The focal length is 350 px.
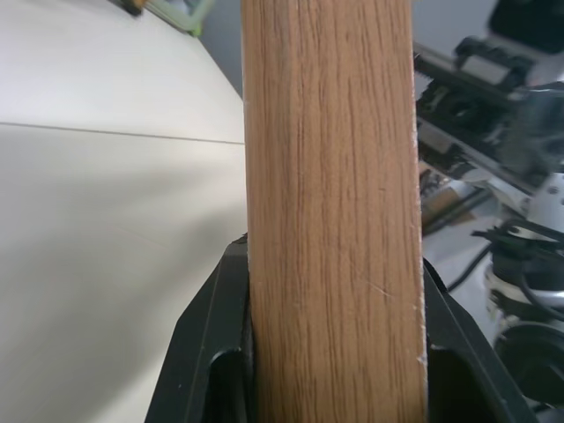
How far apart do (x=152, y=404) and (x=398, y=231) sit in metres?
0.048

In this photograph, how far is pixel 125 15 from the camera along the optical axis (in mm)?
517

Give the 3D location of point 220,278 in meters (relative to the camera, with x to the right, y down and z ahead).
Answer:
(-0.013, 0.014, 0.073)

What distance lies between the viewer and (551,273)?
24.2cm

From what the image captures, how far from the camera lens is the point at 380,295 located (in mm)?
59

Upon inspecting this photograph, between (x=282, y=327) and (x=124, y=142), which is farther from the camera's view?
(x=124, y=142)

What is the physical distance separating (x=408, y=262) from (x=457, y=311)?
0.064ft

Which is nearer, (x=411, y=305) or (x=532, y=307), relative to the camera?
(x=411, y=305)

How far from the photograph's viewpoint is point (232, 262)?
0.077 meters

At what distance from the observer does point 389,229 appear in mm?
60

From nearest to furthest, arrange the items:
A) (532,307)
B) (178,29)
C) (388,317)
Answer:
(388,317)
(532,307)
(178,29)

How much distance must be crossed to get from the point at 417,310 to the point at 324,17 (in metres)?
0.054

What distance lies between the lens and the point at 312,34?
0.062 meters

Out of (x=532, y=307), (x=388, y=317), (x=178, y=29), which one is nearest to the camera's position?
(x=388, y=317)

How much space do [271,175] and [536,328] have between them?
28.9 centimetres

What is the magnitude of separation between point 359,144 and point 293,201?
0.015m

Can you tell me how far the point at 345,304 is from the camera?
5.9 cm

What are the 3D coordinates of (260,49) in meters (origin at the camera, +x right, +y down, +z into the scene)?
(-0.004, -0.030, 0.063)

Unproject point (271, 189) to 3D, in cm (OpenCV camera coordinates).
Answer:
(-0.2, -0.4, 6.2)

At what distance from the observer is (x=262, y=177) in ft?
0.206

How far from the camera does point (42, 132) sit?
0.253 m
